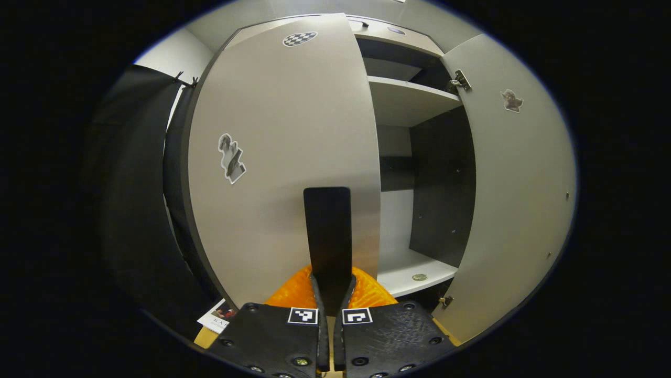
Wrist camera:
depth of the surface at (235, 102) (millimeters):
85
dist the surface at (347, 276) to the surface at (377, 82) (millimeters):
165
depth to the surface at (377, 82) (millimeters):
107
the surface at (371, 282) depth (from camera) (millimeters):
94
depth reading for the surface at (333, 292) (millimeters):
94
